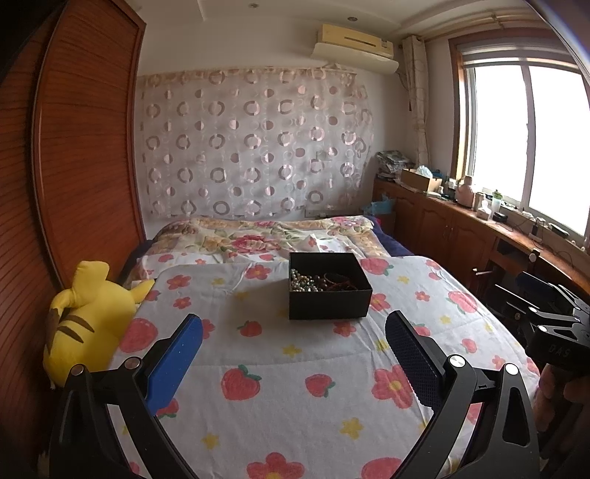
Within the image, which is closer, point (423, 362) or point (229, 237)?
point (423, 362)

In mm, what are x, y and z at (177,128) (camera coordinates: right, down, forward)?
(-1073, -1122, 1657)

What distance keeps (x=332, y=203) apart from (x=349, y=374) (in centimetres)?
215.8

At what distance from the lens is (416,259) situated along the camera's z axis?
1.775 feet

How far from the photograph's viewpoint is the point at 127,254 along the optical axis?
95.4 centimetres

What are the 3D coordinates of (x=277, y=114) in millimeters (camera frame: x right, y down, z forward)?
(-160, -1252, 1804)

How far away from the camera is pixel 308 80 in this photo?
169.2cm

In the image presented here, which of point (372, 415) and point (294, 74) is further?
point (294, 74)

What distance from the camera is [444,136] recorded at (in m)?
1.609

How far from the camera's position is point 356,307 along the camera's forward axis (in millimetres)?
339

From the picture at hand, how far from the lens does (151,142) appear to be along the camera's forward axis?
1.644 m

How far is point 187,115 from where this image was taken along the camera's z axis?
1628 millimetres

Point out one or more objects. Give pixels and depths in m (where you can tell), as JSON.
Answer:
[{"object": "black open box", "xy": [329, 297], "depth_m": 0.328}, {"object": "folded floral quilt", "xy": [266, 236], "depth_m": 1.320}, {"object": "flowered bed sheet", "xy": [295, 369], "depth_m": 0.263}, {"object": "yellow plush toy", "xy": [87, 317]}]

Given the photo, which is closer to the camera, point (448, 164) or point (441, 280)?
point (441, 280)

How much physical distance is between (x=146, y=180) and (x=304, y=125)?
1.615 meters

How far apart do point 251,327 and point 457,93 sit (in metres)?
2.361

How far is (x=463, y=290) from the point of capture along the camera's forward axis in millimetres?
410

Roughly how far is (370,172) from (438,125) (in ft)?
3.036
